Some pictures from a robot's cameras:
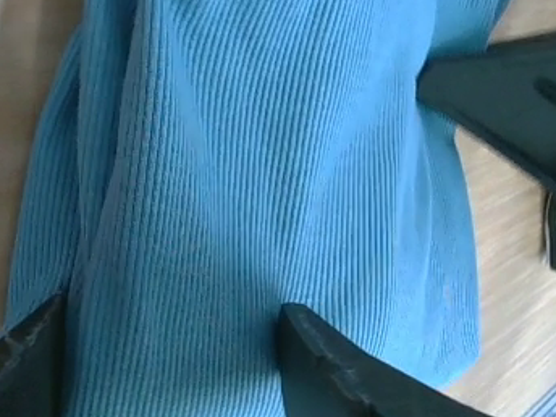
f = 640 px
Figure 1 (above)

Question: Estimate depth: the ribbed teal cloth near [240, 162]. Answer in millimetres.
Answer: 140 mm

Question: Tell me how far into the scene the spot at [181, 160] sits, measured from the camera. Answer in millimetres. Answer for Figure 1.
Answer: 127 mm

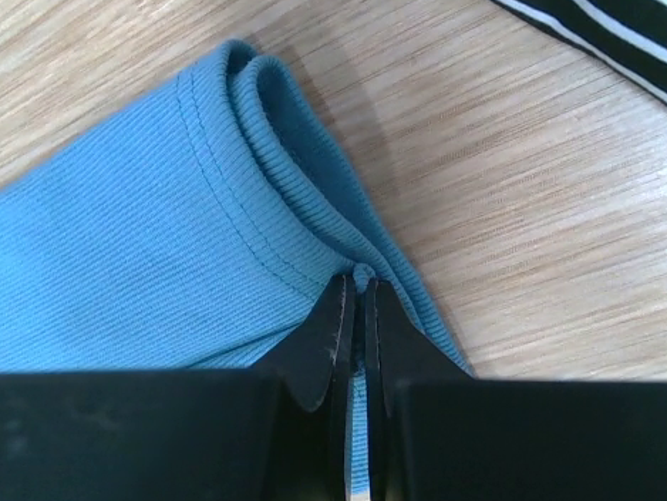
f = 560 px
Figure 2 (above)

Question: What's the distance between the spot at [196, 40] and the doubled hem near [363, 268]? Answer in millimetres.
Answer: 74 mm

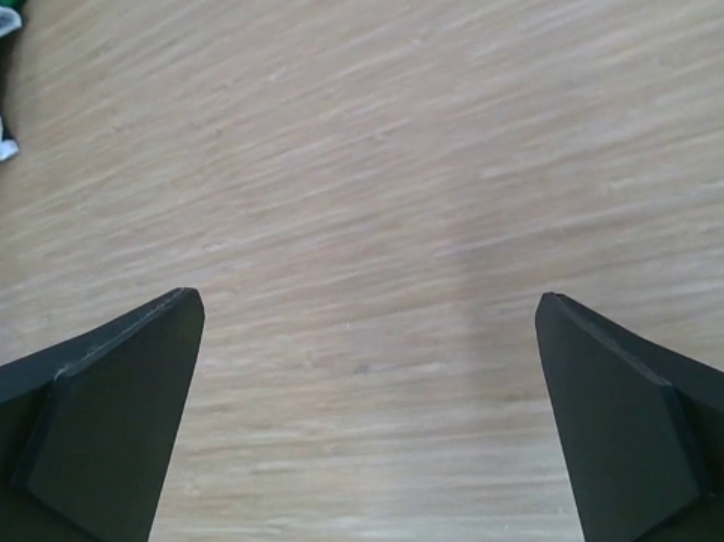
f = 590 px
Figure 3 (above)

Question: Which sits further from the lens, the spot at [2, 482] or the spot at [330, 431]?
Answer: the spot at [330, 431]

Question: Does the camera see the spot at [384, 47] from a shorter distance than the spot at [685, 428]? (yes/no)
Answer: no

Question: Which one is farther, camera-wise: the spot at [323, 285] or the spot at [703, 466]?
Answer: the spot at [323, 285]

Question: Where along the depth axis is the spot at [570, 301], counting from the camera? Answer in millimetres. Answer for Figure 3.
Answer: 134 mm

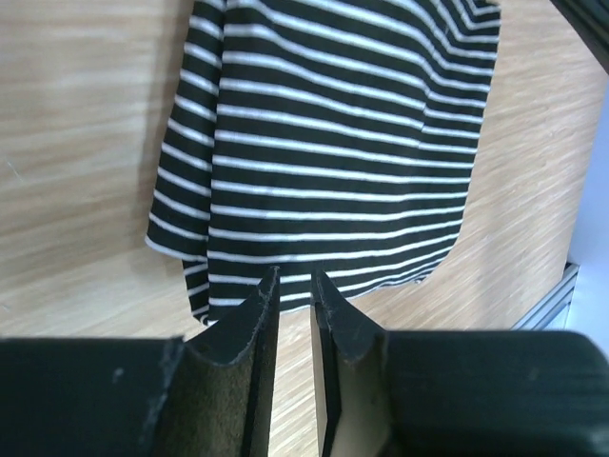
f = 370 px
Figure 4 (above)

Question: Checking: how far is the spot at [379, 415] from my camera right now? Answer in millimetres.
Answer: 42 mm

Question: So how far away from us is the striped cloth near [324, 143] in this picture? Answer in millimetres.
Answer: 171 mm

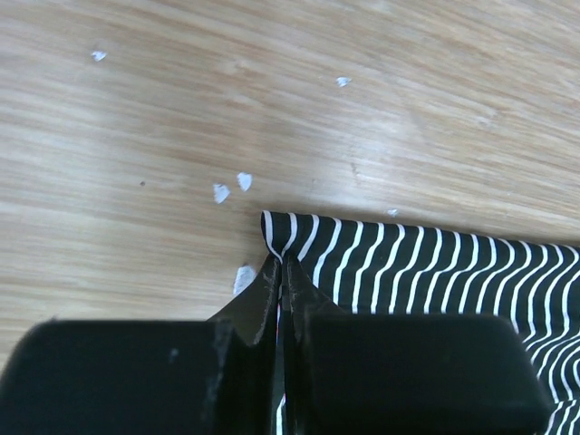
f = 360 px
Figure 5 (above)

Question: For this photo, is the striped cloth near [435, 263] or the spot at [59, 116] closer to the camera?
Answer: the spot at [59, 116]

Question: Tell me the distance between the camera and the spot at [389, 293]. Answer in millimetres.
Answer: 170 mm

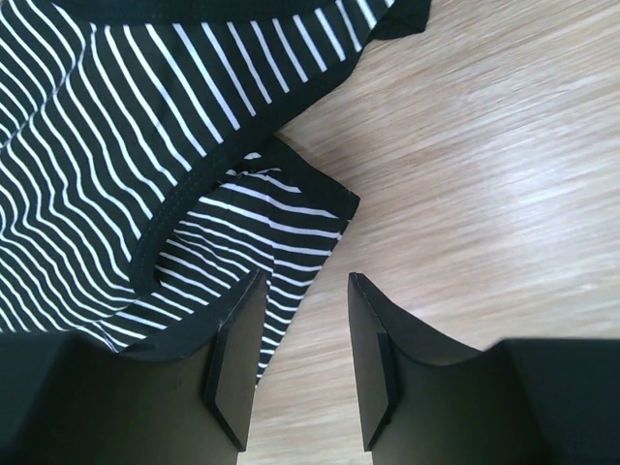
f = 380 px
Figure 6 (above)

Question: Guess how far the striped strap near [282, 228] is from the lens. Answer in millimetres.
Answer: 179 mm

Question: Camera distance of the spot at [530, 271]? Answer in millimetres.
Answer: 173 mm

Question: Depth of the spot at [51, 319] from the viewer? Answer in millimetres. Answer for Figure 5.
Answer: 146 mm

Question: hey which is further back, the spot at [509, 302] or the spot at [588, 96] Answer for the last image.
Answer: the spot at [509, 302]

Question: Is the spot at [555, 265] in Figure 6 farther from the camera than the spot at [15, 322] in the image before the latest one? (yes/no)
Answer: yes

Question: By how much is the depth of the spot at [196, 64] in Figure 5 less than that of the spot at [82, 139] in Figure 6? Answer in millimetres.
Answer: 53 mm

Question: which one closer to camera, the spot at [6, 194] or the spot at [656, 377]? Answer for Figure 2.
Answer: the spot at [656, 377]

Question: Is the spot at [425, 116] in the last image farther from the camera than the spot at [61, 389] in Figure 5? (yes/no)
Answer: yes

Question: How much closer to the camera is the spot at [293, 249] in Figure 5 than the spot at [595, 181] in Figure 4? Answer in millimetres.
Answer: 403 mm

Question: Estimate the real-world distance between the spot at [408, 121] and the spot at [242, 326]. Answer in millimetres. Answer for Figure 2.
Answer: 76 mm

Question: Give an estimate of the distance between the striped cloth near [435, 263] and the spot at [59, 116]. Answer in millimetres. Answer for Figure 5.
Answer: 162 mm

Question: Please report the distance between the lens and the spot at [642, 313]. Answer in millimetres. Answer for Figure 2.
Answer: 141 mm

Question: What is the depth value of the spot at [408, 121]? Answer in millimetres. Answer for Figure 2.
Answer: 139 mm

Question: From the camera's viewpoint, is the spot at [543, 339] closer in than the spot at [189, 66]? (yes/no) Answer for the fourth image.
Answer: yes

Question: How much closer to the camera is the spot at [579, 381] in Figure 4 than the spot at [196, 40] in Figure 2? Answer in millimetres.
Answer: 115 mm

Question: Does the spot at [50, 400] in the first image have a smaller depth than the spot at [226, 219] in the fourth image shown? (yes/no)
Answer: yes

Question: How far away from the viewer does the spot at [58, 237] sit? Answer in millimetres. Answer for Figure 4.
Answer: 144 mm

